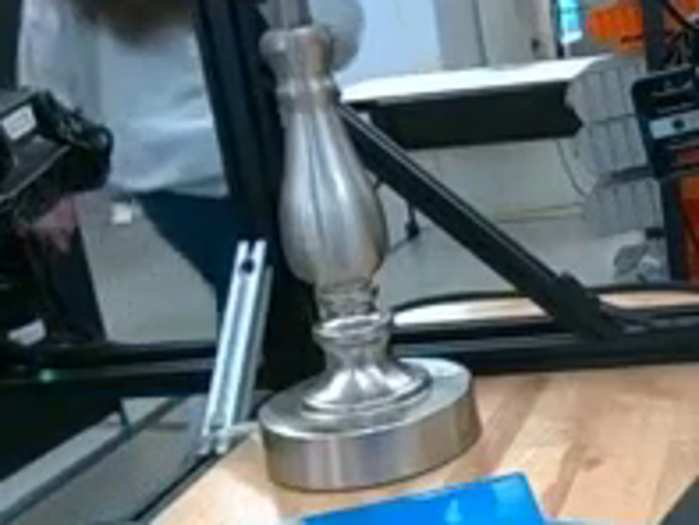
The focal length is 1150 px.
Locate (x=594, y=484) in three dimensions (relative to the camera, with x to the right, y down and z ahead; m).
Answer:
(0.127, 0.116, 0.588)

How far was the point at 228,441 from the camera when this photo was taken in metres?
0.752

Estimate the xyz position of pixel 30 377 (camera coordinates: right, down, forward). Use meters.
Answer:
(-0.227, 0.087, 0.935)

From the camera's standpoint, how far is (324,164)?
2.181ft

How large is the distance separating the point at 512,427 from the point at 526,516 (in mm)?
204

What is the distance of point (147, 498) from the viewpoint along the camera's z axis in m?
0.693

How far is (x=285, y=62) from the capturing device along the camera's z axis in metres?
0.663

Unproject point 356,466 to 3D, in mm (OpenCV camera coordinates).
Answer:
(6, 113, 651)

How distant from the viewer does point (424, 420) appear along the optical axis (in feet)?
2.139

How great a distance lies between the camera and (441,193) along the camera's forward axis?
2.515 feet

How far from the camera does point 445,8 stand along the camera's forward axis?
14.660ft

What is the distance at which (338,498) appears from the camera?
642mm

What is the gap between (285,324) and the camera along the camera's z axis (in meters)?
0.827
